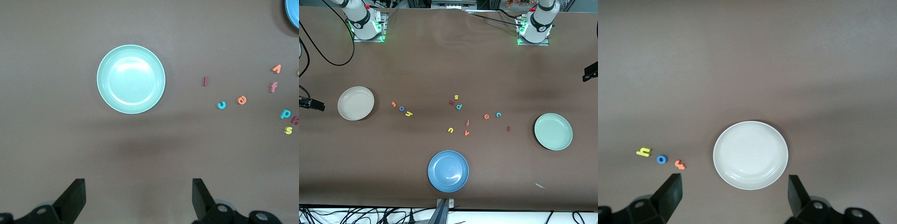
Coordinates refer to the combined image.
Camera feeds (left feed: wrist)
Left or right: which way must the jaws travel to line up with the green plate at 131,79? Reply in plain English. Answer: Left, no doubt.
If we only count the gripper's forward direction, how far is the green plate at 131,79 from the fingertips? Reply in plain English. Answer: Still 39.0 centimeters.
